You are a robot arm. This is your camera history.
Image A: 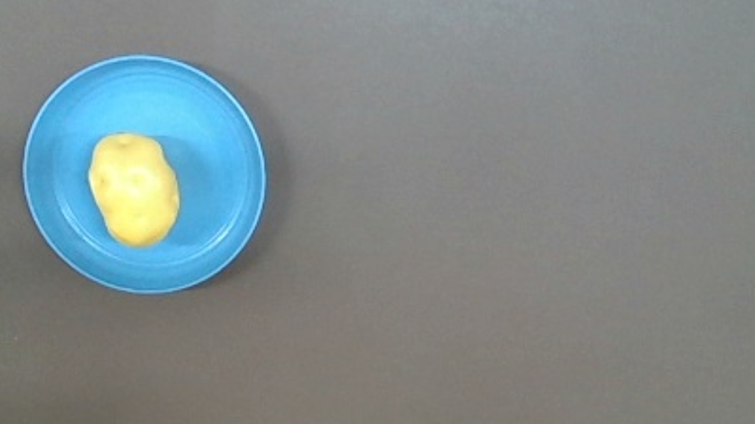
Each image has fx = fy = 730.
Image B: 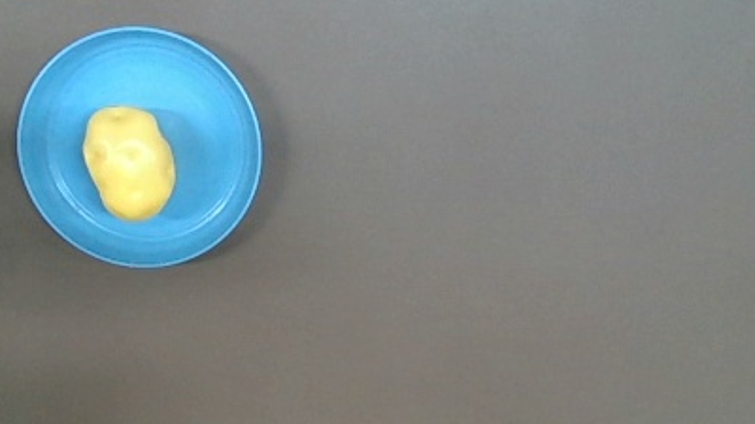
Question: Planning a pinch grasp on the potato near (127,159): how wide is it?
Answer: roughly 63 mm

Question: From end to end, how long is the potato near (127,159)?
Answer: roughly 89 mm

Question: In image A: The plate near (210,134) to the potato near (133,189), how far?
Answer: roughly 82 mm

